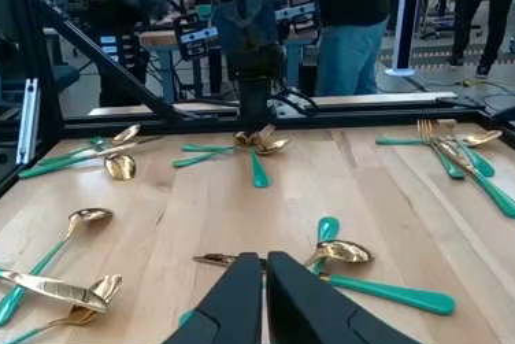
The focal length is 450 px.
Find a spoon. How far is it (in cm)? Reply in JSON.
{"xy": [86, 215], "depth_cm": 52.3}
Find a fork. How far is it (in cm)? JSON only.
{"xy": [423, 125], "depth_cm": 71.4}
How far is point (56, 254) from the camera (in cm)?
46.9
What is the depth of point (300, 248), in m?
0.452
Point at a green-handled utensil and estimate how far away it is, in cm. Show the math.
Position in the image: (430, 300)
Edge pixels: (321, 274), (454, 307)
Size in pixels = sqrt((454 - 321)^2 + (307 - 274)^2) = 137 px
Physical size ≈ 11.2 cm
Depth = focal length * physical size / size in pixels = 450 * 11.2 / 137 = 36.8 cm
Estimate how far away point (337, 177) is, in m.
0.588
